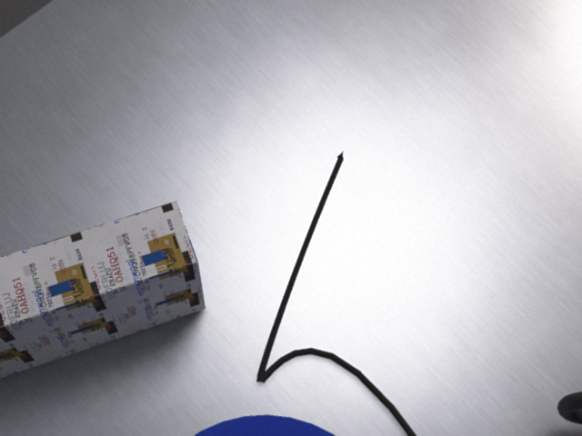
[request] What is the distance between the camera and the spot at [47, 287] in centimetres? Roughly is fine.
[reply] Approximately 56 cm.
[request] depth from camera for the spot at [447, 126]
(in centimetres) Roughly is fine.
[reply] Around 71 cm.
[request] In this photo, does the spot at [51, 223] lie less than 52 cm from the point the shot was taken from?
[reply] no
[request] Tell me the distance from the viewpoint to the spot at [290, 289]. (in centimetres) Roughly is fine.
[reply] Roughly 66 cm.
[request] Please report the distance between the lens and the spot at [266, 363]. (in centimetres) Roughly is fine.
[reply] Around 64 cm.
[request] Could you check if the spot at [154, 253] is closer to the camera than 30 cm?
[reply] no
